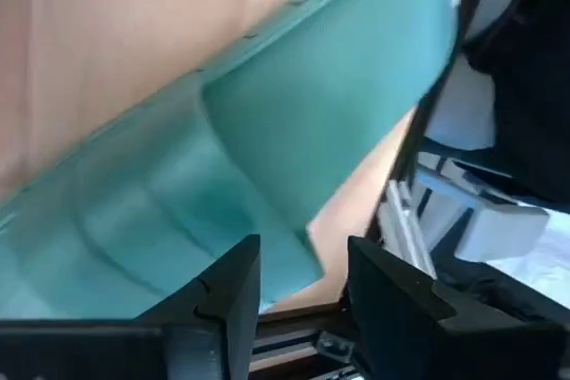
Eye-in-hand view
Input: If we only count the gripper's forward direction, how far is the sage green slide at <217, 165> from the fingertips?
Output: 0.7 in
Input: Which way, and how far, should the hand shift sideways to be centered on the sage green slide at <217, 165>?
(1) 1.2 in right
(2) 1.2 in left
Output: (2)
